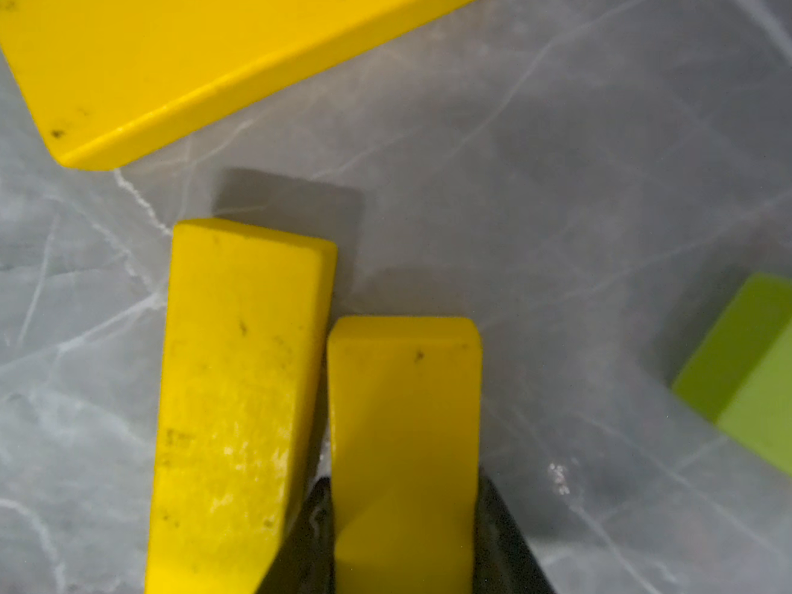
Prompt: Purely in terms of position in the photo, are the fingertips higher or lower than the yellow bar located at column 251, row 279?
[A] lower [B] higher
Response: [A] lower

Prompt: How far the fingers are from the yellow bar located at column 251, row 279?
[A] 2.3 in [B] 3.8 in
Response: [A] 2.3 in

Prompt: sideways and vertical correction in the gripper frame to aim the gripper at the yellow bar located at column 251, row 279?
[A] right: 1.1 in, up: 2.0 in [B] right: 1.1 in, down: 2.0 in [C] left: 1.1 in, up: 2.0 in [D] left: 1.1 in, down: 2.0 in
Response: [C] left: 1.1 in, up: 2.0 in

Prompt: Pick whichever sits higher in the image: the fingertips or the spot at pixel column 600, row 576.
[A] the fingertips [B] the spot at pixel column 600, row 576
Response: [A] the fingertips

